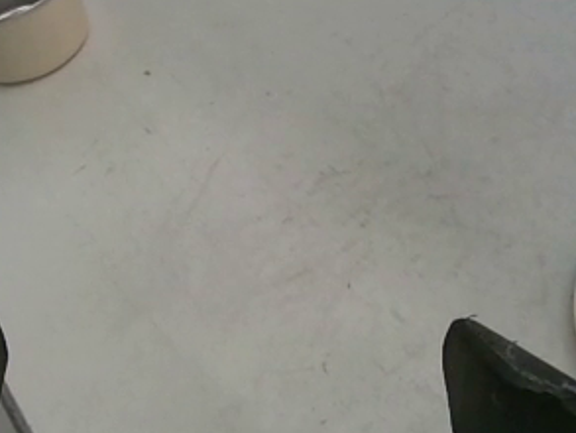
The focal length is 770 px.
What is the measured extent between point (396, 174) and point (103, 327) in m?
0.22

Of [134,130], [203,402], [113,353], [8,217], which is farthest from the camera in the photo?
[134,130]

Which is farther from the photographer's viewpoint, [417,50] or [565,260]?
[417,50]

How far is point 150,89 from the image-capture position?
612 mm

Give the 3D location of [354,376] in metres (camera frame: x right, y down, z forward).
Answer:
(0.037, 0.090, 0.430)

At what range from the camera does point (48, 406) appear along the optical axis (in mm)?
442

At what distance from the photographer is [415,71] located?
1.918 feet

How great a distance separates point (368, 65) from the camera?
0.59 m

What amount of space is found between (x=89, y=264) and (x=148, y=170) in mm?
87

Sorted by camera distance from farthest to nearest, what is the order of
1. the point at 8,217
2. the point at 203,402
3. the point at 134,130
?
the point at 134,130 → the point at 8,217 → the point at 203,402

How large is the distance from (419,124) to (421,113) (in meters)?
0.01

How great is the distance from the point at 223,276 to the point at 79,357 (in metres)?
0.10

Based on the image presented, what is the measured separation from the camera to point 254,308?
18.41 inches

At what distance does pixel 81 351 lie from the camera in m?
0.46

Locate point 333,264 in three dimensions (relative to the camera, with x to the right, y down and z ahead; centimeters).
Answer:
(2.8, 3.0, 48.1)

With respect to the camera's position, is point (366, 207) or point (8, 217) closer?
point (366, 207)

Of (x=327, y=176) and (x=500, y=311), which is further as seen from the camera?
(x=327, y=176)

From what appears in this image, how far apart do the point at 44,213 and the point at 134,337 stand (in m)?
0.13

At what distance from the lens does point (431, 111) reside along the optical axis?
555 millimetres

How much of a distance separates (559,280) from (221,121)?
0.27 m

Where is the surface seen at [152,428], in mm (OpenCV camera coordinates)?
(-76, 119, 424)

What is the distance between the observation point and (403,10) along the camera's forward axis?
63.3 cm

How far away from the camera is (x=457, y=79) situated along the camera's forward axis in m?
0.57
